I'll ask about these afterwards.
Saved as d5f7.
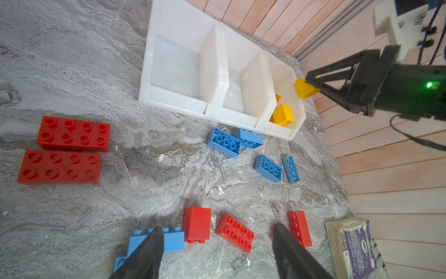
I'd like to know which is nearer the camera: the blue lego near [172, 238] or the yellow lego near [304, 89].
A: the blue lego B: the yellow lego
A: the blue lego

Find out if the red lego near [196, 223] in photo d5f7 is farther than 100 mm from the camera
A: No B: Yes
B: Yes

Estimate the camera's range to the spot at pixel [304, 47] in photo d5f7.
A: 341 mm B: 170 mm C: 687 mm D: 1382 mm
C: 687 mm

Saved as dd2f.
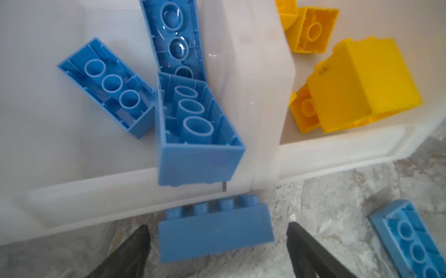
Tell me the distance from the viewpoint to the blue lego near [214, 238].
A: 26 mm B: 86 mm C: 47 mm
B: 86 mm

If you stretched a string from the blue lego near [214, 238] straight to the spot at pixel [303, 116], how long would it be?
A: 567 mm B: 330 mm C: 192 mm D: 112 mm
D: 112 mm

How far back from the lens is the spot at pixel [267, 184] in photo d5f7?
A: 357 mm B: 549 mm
A: 357 mm

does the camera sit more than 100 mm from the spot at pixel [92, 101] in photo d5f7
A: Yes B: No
A: Yes

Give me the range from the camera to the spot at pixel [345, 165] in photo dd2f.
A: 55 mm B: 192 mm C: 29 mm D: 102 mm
D: 102 mm

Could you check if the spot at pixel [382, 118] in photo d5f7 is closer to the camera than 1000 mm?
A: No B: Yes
B: Yes

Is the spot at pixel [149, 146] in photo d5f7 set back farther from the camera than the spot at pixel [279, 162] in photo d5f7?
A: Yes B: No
B: No

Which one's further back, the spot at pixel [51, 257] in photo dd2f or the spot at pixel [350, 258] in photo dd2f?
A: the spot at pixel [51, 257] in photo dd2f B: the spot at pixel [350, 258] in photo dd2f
B: the spot at pixel [350, 258] in photo dd2f

